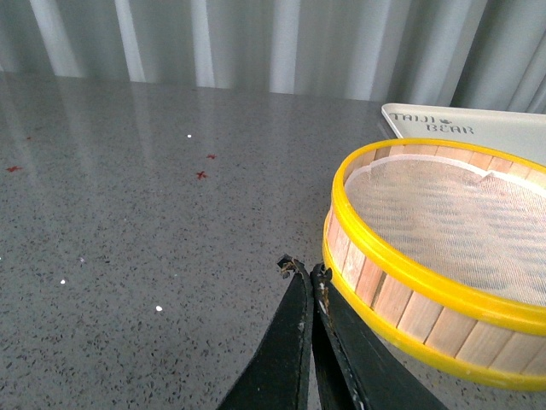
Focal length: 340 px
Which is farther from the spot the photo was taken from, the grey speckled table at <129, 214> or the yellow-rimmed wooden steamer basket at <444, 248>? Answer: the grey speckled table
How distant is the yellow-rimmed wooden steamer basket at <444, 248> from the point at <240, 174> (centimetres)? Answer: 23.1 centimetres
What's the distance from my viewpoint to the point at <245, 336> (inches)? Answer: 8.9 inches
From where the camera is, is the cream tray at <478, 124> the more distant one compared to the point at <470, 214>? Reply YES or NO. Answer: YES
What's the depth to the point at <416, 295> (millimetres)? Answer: 200 millimetres
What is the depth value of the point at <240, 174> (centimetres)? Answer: 40.3 centimetres
